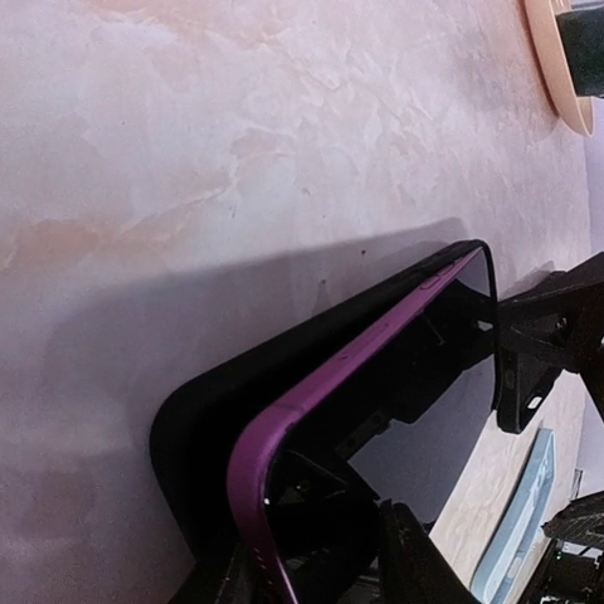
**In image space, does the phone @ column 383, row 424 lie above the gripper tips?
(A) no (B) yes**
B

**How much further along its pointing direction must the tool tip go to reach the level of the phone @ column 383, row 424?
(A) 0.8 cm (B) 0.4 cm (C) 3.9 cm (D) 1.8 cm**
D

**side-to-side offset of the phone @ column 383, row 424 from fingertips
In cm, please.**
Right by 1.6 cm

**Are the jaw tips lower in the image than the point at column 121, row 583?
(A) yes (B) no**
B

